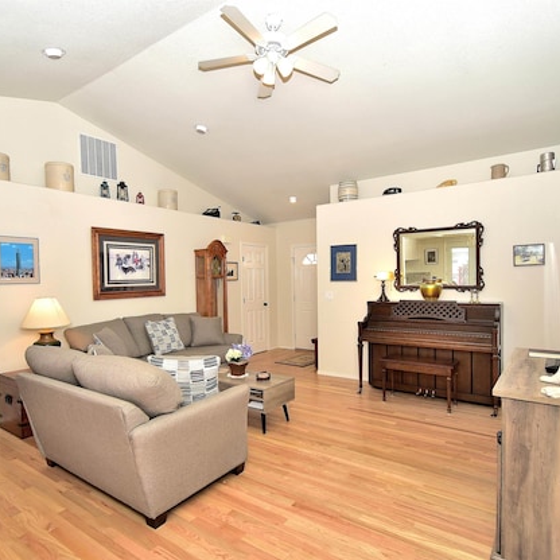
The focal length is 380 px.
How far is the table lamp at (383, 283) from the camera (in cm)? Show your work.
Opposite edges: (383, 271), (385, 302)
Real size ≈ 39.2 cm
Size in the image = √((385 - 383)² + (302 - 271)²) = 31 px
Depth = focal length · real size / size in the image = 380 · 39.2 / 31 = 480.5 cm
